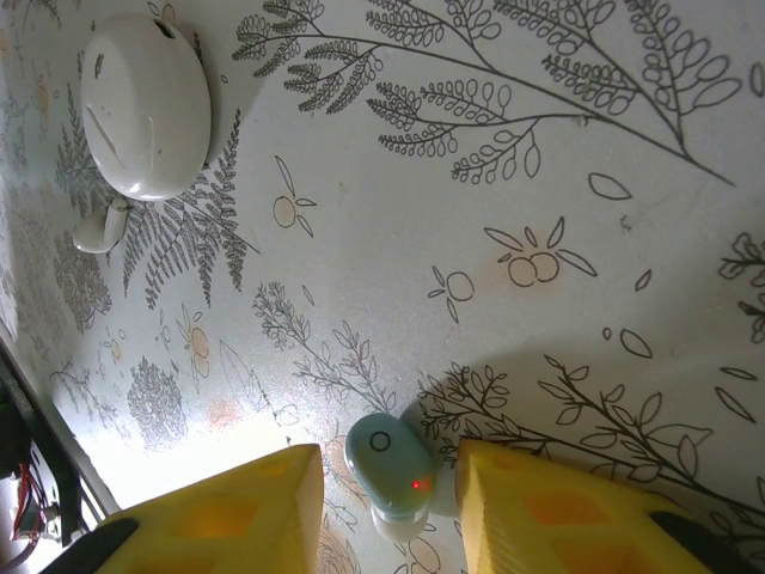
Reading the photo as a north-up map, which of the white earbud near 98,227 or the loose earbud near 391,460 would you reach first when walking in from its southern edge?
The loose earbud
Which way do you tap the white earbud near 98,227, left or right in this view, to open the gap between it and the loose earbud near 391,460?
Left
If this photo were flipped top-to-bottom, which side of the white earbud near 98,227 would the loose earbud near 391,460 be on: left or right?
Right
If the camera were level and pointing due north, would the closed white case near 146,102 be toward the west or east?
West
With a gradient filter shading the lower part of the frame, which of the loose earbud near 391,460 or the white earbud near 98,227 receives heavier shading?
The loose earbud
